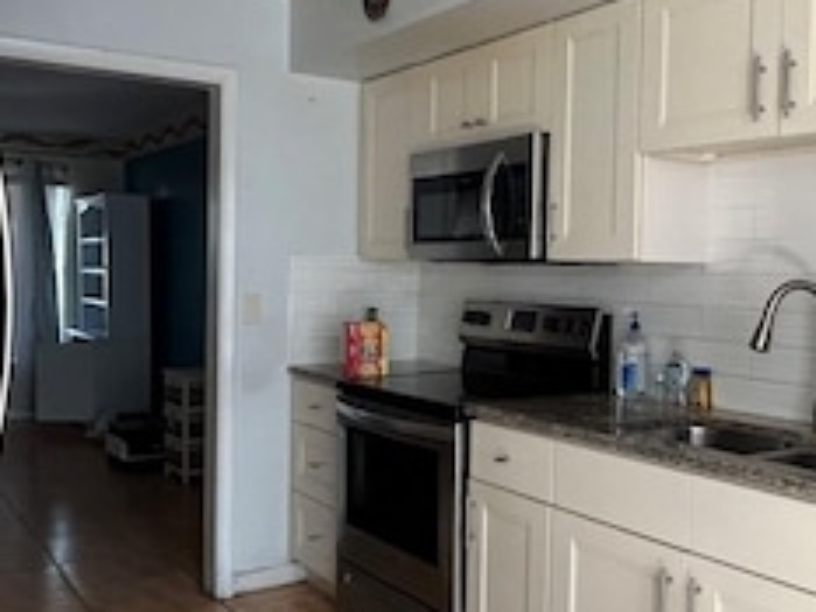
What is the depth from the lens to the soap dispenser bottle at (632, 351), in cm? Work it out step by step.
Edge pixels: (635, 310), (629, 402)
Physical size across the line of sight ≈ 28.4 cm
Size in the image = √((635 - 629)² + (402 - 310)²) = 92 px
Focal length ≈ 940 px
Depth = focal length · physical size / size in the image = 940 · 28.4 / 92 = 290.2 cm
